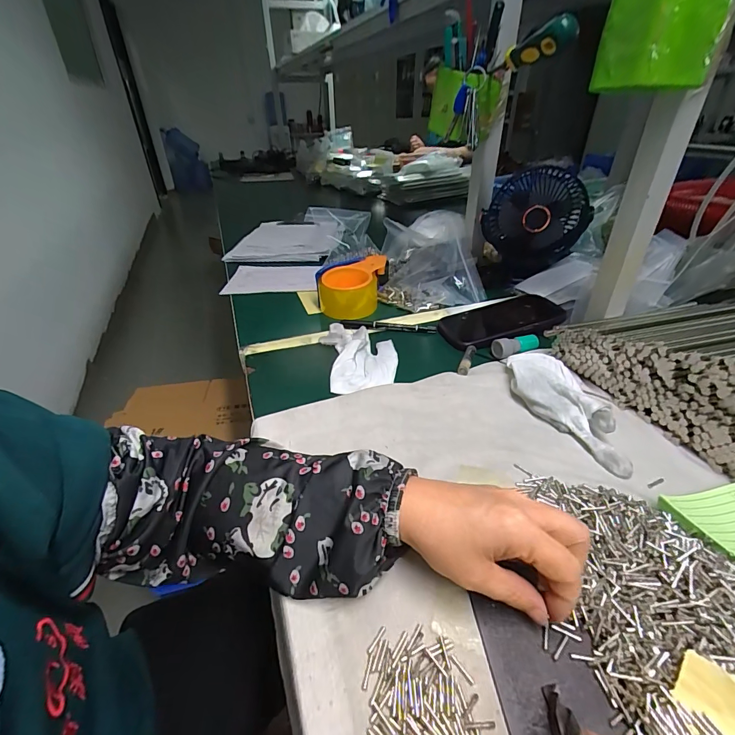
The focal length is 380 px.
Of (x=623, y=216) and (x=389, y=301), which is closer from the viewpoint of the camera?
(x=623, y=216)

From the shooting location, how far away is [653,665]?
216 millimetres

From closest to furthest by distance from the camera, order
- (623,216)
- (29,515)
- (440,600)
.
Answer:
(29,515) < (440,600) < (623,216)

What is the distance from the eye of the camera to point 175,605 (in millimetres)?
442

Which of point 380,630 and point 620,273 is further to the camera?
point 620,273

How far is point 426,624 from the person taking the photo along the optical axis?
0.806ft

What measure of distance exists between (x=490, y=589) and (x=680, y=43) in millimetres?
430

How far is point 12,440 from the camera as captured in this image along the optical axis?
0.199m

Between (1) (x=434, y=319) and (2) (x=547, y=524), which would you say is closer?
(2) (x=547, y=524)

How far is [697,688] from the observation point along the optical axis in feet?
0.668

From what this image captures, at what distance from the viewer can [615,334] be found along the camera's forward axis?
401mm

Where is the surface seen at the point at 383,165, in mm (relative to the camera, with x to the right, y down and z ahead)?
(69, -858, 1636)

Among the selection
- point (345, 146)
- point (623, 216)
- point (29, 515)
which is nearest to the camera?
point (29, 515)

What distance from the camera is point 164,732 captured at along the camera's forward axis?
0.393 m

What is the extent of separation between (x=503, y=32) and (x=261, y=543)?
671mm

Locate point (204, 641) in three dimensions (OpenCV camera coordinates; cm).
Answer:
(-18.6, 31.3, 44.0)

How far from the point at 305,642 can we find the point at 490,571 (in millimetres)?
122

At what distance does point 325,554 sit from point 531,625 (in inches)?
5.41

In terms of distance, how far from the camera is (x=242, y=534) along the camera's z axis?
0.262 m

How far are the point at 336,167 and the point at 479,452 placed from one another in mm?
1880

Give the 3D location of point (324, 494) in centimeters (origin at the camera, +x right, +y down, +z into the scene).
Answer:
(-2.9, 8.6, 25.9)

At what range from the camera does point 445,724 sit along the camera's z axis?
0.205 meters

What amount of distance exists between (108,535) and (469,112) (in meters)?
0.628
